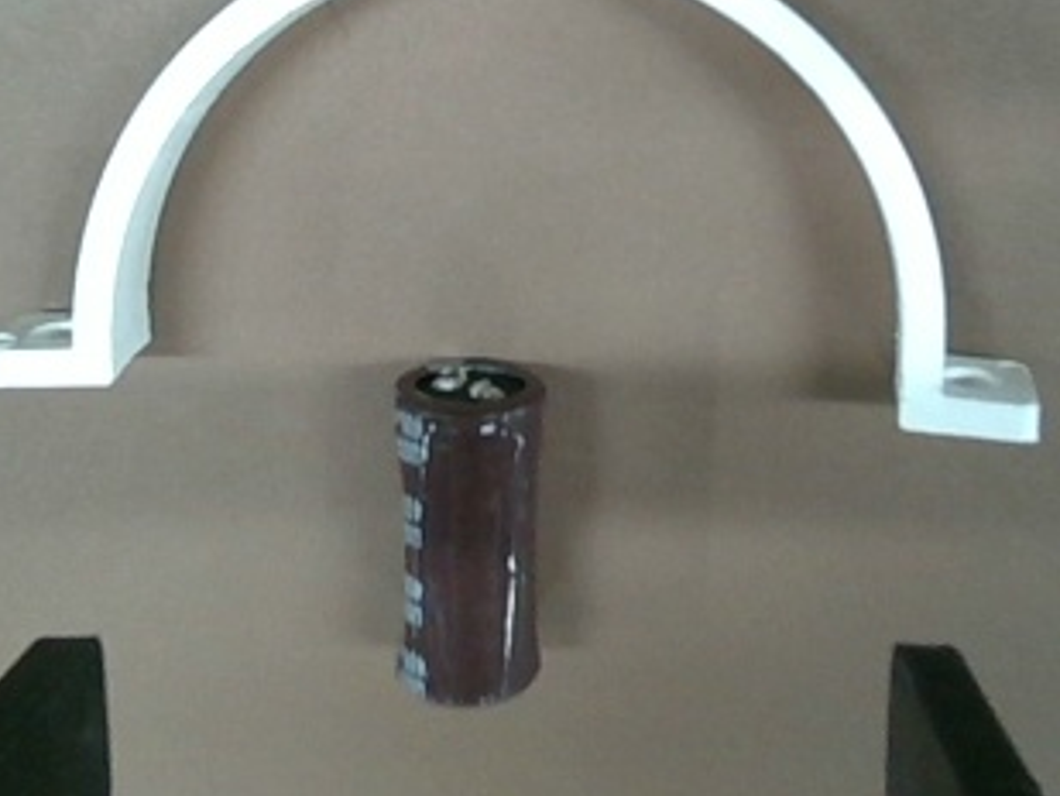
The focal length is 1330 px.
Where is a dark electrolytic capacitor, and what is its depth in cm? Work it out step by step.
Position in the image: (468, 413)
Edges: (471, 361), (471, 705)
Span in pixels = 705 - 361 = 344 px
Real span ≈ 6.6 cm
Distance from the camera = focal length * real span / span in pixels = 1330 * 6.6 / 344 = 25.5 cm
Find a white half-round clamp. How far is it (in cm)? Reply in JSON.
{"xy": [56, 351], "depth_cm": 24.6}
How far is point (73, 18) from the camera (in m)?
0.257
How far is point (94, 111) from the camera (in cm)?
26.1
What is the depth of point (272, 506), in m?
0.279
